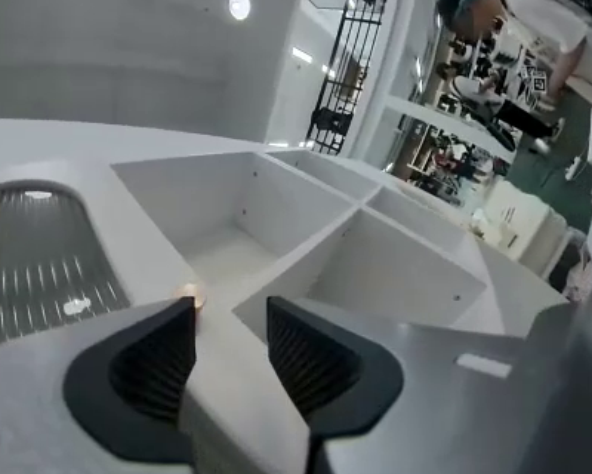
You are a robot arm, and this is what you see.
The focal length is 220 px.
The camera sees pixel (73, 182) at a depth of 0.18 m.
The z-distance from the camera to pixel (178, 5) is 2.41 m.
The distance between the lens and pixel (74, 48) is 1.61 m.
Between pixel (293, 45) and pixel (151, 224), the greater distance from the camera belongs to pixel (293, 45).
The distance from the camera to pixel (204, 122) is 4.58 m.
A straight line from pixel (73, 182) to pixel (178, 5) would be 5.15 m long.
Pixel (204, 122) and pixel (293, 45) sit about 2.98 m from each other.
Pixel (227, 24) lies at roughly 3.34 m from the camera.
